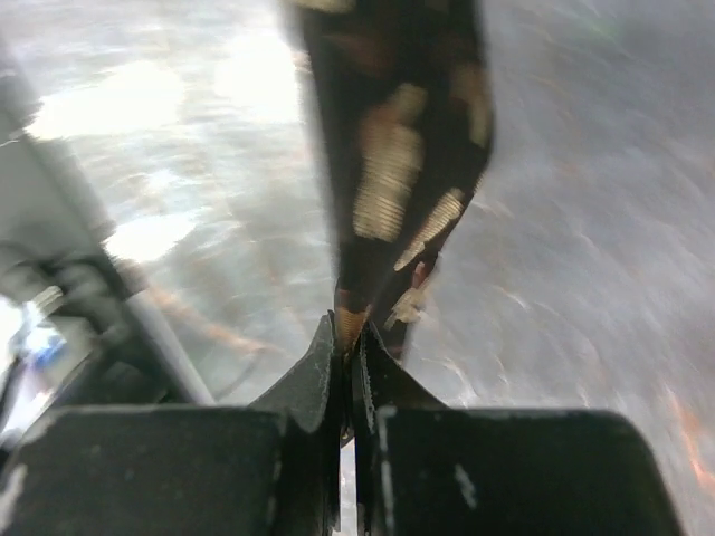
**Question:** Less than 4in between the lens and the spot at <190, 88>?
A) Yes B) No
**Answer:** B)

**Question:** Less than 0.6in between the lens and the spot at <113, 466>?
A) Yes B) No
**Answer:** B)

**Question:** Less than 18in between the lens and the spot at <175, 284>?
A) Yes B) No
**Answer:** A)

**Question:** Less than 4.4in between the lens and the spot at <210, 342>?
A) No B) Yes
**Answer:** A)

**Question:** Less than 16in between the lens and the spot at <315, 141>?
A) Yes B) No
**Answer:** A)

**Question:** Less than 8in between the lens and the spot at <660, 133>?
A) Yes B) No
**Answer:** A)

